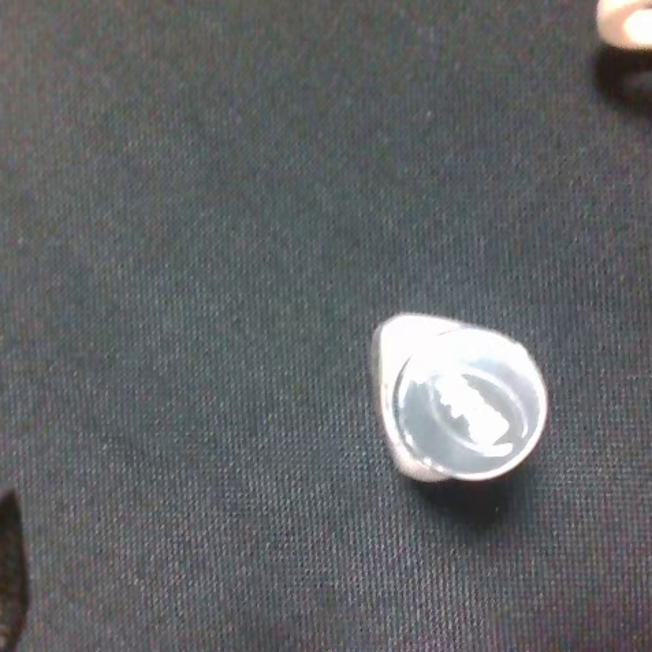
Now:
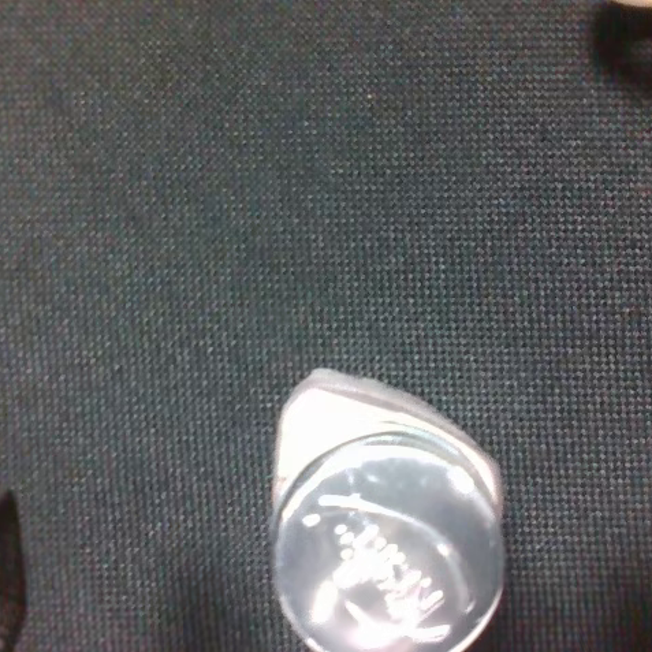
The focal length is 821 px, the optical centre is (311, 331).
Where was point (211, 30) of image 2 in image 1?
[309, 64]
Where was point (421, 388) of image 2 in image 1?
hidden
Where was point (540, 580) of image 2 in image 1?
[557, 481]
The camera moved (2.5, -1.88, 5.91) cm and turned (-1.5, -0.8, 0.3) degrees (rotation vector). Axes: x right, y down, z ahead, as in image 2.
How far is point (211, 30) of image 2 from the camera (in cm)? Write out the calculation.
Match in image 1: (309, 64)
Lens distortion: small
Corrected for the turn = (309, 64) rotated by (1.5, 0.8, -0.3) degrees = (319, 40)
Shift in x = 319 - 211 = 108 px
Pixels from centre = 319 - 311 = 8 px
Depth = (focal length × move right - pixels from centre × move ahead) / shift = (821 × 2.5 - 8 × 5.91) / 108 = (2052.5 - 47.28) / 108 = 2005.22 / 108 = 18.6 cm
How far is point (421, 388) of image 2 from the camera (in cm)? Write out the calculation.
Match in image 1: hidden, so can't triangulate
Depth ≈ 18.8 cm
